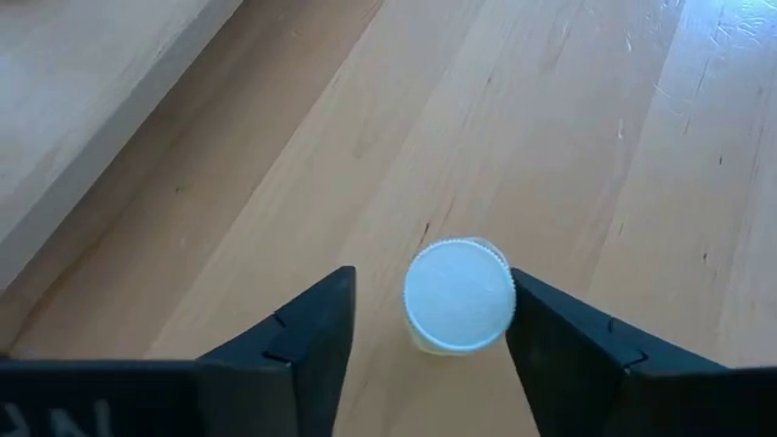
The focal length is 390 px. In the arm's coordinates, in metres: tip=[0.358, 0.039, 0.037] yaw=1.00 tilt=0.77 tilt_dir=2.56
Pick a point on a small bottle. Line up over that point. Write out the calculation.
Small bottle: pixel (459, 298)
Going straight down, the gripper lands at: (428, 290)
Offset right in the picture: about 0.006 m
Offset up in the picture: about -0.006 m
Picture right, in the arm's axes = (cos(yaw), sin(yaw)) = (cos(1.00), sin(1.00)) = (0.540, 0.841)
Picture up, in the arm's axes = (-sin(yaw), cos(yaw)) = (-0.841, 0.540)
Move = offset right * picture right + offset up * picture up = 0.006 * (0.540, 0.841) + (-0.006) * (-0.841, 0.540) = (0.008, 0.002) m
Goal = tip + move = (0.358, 0.039) + (0.008, 0.002) = (0.366, 0.041) m
Distance to move = sqrt(0.008^2 + 0.002^2) = 0.008 m
Lined up before moving (within 0.02 m)? 0.008 < 0.02, so yes
